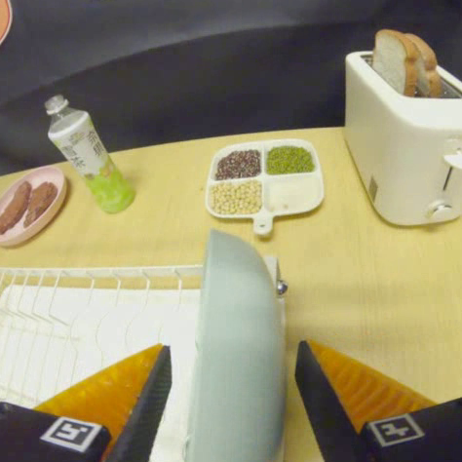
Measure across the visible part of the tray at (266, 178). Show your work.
Real span ≈ 17.2 cm
Opposite edges: (204, 193), (323, 183)
Span in the image = √((323 - 204)² + (193 - 183)²) = 119 px
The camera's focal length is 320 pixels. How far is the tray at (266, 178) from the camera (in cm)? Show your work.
Depth = focal length × real span / span in the image = 320 × 17.2 / 119 = 46.3 cm
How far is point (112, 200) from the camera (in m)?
0.448
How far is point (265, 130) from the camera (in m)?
0.631
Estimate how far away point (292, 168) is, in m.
0.455
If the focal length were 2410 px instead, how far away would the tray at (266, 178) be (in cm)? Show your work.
Depth = focal length × real span / span in the image = 2410 × 17.2 / 119 = 348.3 cm
